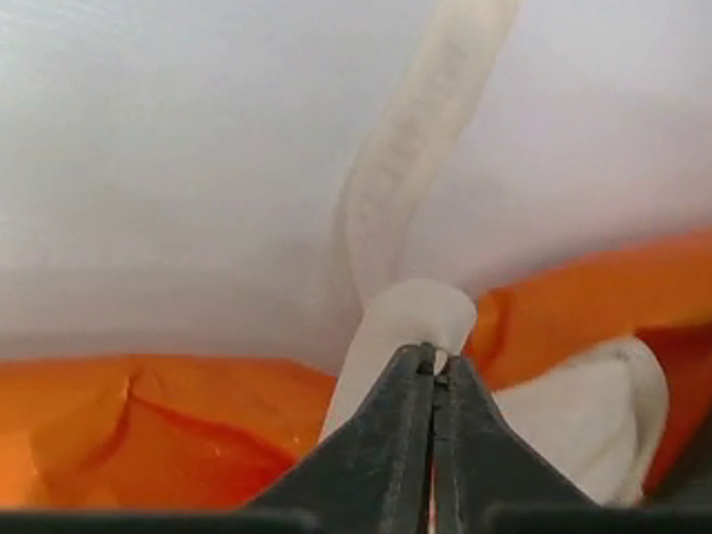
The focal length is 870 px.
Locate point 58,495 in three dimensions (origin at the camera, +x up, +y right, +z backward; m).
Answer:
(-0.048, -0.062, -0.189)

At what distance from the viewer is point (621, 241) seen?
295mm

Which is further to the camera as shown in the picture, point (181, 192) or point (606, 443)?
point (181, 192)

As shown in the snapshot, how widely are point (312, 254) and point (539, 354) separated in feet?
0.239

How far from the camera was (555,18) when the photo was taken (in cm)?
27.8

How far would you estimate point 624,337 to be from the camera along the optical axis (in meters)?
0.219

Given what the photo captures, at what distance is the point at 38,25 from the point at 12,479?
113mm

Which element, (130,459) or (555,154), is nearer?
(130,459)

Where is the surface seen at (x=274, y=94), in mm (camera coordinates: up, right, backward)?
(49, -22, -250)

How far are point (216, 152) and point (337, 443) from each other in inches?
6.16

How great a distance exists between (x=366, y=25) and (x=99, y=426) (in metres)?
0.135

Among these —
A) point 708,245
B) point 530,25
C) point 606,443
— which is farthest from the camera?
point 530,25

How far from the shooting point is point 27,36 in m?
0.227

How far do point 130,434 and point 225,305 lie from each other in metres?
0.059

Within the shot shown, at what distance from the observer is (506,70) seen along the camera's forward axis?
0.898ft

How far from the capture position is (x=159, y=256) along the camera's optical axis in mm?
244

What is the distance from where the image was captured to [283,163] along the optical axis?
253 mm

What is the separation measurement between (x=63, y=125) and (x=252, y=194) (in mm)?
52

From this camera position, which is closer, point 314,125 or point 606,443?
point 606,443

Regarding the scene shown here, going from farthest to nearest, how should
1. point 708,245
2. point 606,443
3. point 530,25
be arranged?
point 530,25
point 708,245
point 606,443

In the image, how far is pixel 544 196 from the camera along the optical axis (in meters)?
0.283

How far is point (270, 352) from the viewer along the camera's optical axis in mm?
256

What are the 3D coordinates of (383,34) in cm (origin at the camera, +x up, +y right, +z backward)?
(6.9, 0.9, -25.9)
